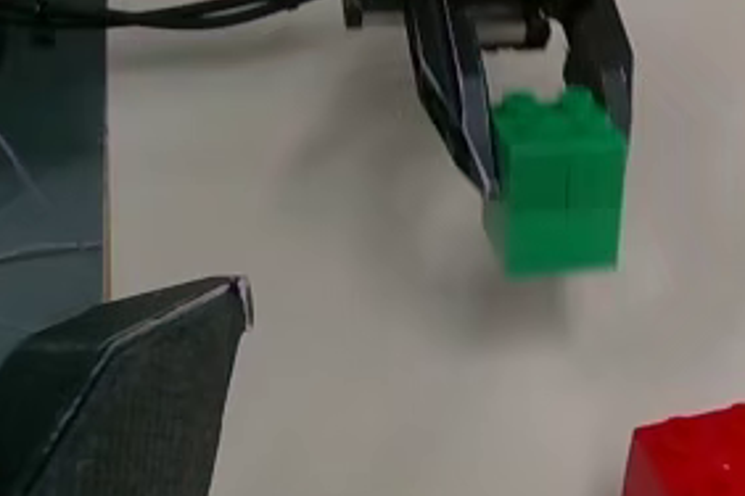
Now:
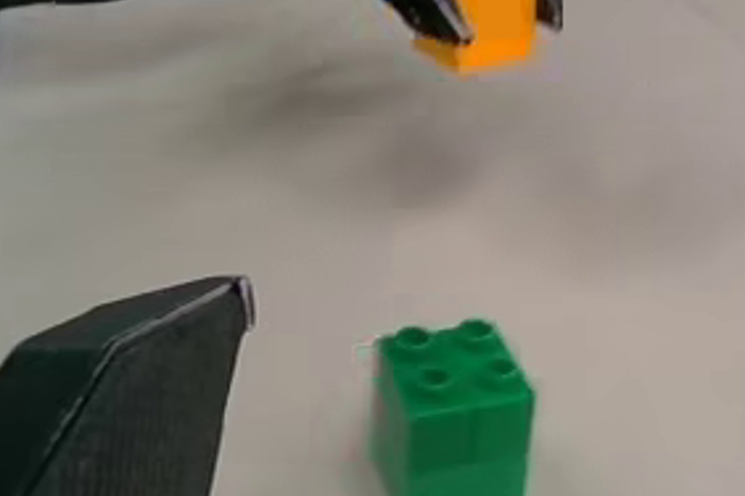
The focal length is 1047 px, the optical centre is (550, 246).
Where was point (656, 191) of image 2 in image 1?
out of view
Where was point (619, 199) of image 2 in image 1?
[716, 86]
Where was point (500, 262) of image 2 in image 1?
hidden
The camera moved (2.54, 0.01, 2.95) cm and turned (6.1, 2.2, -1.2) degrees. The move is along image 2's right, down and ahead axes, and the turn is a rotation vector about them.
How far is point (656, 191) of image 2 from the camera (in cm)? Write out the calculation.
In image 1: out of view, so can't triangulate
Depth by eye: about 41.7 cm
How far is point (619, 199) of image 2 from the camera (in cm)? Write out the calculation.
In image 1: (716, 86)
Lens distortion: small
Without the rotation = (716, 86) rotated by (-6.1, -2.2, 1.2) degrees = (676, 202)
Disparity in x = 676 - 619 = 57 px
Pixels from centre = 676 - 550 = 126 px
Depth = (focal length * move right - pixels from centre * move ahead) / disparity = (1047 * 2.54 - 126 * 2.95) / 57 = (2659.38 - 371.7) / 57 = 2287.68 / 57 = 40.1 cm
